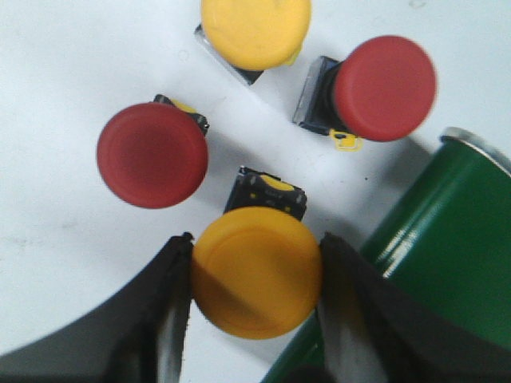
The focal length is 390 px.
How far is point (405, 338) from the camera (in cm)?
6.3
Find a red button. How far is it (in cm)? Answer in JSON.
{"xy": [152, 145], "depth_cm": 13.7}
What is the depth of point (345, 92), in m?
0.144
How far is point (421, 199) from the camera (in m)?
0.167
